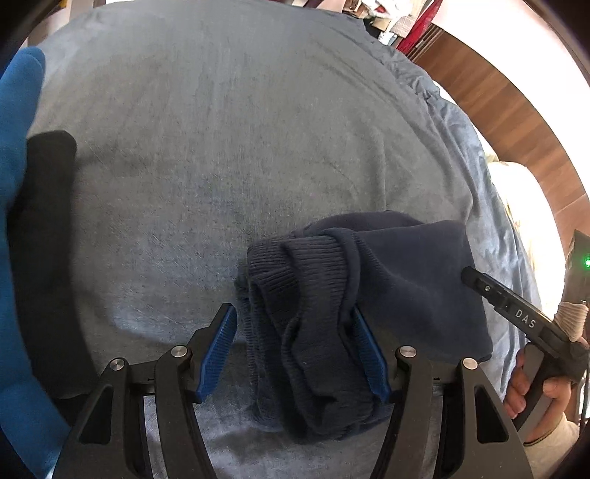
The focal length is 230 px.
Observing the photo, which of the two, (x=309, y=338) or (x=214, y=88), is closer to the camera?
(x=309, y=338)

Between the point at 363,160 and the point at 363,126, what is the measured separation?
76 mm

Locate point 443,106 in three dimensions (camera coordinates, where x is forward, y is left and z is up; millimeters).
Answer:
(488, -480, 454)

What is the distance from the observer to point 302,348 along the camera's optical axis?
8.8 cm

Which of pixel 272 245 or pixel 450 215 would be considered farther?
pixel 450 215

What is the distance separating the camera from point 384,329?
0.08 meters

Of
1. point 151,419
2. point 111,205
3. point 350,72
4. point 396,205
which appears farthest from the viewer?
point 350,72

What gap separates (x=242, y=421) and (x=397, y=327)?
0.11 meters

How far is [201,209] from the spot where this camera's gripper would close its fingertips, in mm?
83

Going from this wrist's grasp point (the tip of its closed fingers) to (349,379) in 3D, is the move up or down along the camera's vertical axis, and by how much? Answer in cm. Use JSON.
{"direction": "down", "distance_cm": 2.1}

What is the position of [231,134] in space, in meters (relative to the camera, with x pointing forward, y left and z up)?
(0.166, 0.050, 0.096)

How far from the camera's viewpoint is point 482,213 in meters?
0.34

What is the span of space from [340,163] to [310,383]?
191 mm

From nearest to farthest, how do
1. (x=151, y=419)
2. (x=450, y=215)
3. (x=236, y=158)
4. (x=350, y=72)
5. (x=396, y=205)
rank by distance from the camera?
(x=151, y=419) < (x=236, y=158) < (x=396, y=205) < (x=450, y=215) < (x=350, y=72)

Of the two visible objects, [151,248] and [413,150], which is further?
[413,150]

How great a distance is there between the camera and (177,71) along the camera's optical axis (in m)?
0.17

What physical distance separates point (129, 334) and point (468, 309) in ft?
0.89

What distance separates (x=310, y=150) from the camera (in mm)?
196

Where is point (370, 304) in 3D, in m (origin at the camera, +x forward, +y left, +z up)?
(0.116, -0.043, -0.030)

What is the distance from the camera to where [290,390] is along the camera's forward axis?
0.09 meters

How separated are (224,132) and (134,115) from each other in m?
0.09

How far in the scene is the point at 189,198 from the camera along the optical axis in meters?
0.13

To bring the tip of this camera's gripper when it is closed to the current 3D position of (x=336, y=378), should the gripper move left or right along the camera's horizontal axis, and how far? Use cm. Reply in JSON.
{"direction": "right", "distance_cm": 1.9}

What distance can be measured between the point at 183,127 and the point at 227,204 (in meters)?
0.08

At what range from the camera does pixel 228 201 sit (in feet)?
0.47

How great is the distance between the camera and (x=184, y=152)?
143 millimetres

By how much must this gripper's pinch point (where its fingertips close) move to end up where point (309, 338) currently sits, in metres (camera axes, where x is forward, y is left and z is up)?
(-0.041, -0.008, -0.002)
